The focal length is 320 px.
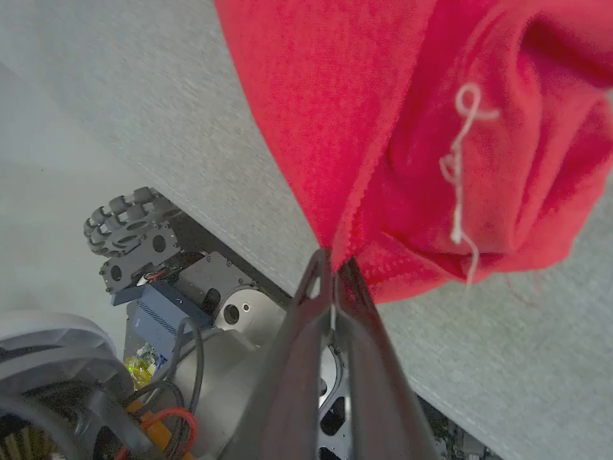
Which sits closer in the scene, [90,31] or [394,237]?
[394,237]

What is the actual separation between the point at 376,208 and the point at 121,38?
0.17 meters

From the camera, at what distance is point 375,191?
115mm

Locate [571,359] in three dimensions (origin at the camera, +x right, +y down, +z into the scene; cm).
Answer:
(9.4, 4.6, 10.5)

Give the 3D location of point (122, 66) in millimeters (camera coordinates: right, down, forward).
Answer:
(-101, -90, 175)

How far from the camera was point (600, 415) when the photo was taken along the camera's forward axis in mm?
104

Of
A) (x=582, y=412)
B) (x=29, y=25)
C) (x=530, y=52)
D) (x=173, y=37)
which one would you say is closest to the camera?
(x=530, y=52)

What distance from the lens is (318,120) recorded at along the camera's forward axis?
12.0 centimetres

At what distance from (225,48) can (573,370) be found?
0.19m

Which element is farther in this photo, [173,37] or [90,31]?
[90,31]

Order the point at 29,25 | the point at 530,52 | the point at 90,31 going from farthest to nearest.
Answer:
the point at 29,25 > the point at 90,31 > the point at 530,52

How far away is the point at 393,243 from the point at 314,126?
0.05 metres

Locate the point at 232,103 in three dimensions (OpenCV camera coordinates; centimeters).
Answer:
(-3.5, -6.0, 15.0)

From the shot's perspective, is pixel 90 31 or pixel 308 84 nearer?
pixel 308 84

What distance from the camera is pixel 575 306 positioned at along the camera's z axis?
102 millimetres

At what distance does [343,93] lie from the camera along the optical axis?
0.11 meters

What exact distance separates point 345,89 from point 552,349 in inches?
4.72

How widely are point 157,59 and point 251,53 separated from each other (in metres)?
0.06

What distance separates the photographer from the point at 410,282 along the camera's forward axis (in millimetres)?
119

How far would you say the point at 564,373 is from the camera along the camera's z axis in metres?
0.11

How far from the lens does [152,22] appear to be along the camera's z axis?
6.19 inches

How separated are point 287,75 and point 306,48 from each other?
0.01 m

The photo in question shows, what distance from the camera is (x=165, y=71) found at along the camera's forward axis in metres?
0.16
